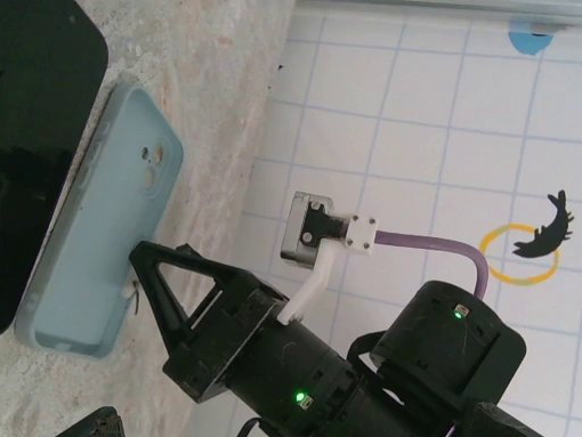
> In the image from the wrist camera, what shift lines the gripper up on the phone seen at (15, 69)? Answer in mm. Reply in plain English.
107 millimetres to the left and 66 millimetres up, then it's aligned.
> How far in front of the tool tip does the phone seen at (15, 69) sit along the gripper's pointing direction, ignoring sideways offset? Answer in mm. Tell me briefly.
About 116 millimetres, forward only.
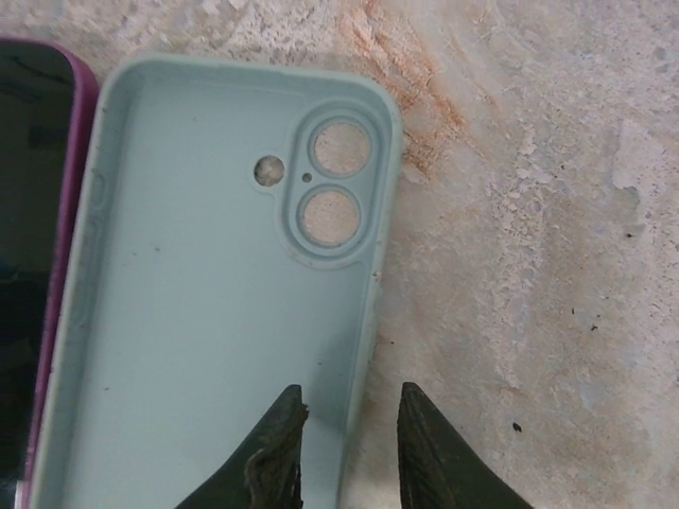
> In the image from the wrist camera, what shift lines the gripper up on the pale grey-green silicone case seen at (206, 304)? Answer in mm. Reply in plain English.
38 millimetres to the left and 14 millimetres up, then it's aligned.
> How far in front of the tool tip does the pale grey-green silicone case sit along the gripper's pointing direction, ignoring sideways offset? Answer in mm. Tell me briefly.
About 20 millimetres, forward only.
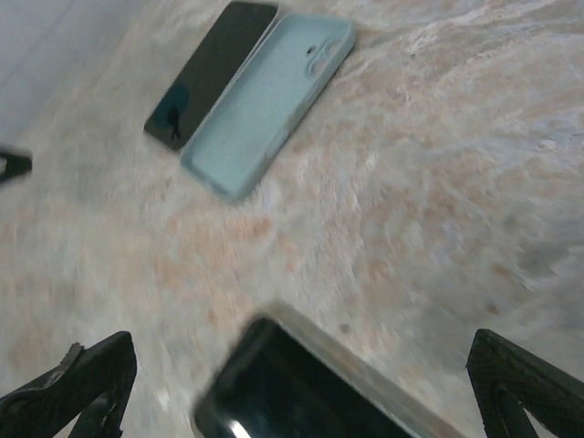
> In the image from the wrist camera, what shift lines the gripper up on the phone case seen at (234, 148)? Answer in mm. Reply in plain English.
50 millimetres to the left and 5 millimetres up, then it's aligned.
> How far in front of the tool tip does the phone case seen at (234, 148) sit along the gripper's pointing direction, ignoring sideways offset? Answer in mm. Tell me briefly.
About 188 millimetres, forward only.
